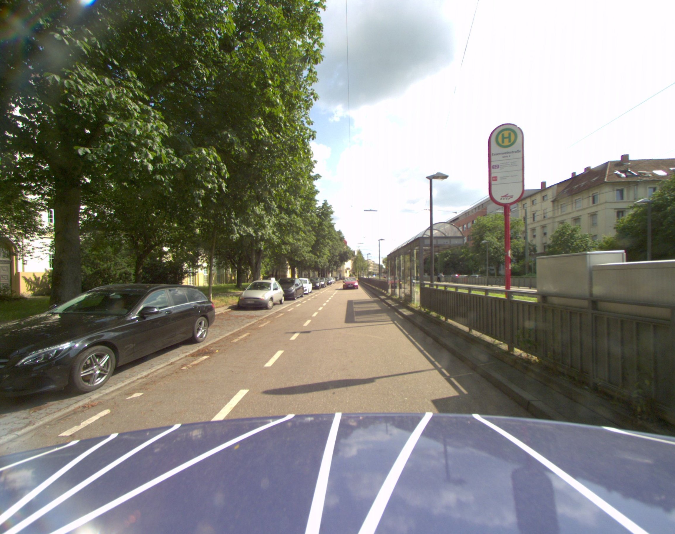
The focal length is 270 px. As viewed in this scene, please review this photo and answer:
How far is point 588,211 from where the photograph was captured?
4460 centimetres

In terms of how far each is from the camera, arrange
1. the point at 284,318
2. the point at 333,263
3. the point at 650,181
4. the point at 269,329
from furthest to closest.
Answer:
the point at 333,263, the point at 650,181, the point at 284,318, the point at 269,329

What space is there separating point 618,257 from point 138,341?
1568 inches

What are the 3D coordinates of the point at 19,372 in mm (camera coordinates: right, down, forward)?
(-3784, 1249, 3148)

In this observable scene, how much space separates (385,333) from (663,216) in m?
28.0

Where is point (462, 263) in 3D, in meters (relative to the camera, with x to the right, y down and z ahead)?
(31.58, -0.67, 67.96)

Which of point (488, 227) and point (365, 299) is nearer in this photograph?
point (365, 299)

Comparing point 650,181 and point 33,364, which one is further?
point 650,181

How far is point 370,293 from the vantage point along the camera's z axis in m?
23.7

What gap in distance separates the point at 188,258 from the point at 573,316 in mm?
28896

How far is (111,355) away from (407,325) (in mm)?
7361

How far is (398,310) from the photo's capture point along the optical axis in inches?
450

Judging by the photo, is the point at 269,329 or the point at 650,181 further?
the point at 650,181

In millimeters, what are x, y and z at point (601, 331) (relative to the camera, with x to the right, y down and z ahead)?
(2551, 626, 2557)

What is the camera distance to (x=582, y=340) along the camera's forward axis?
9.07ft

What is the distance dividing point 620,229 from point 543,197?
36.9m

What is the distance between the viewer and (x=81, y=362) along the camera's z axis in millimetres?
3709

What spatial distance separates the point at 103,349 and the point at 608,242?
41677 millimetres

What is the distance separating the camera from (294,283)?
783 inches

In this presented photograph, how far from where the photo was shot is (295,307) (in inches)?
602

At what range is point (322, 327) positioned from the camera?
884cm

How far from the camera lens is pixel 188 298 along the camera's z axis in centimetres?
661

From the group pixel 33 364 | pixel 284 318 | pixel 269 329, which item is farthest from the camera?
pixel 284 318
